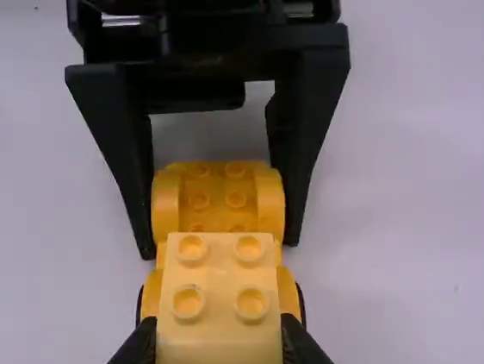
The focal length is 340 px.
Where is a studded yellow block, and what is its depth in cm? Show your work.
Pixel: (218, 329)
Edges: (158, 323), (280, 323)
Apparent size = 280 − 158 = 122 px
Actual size ≈ 3.1 cm
Depth = focal length × actual size / apparent size = 340 × 3.1 / 122 = 8.6 cm
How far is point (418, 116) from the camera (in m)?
0.207
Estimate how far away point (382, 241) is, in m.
0.165
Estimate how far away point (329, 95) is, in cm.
12.4
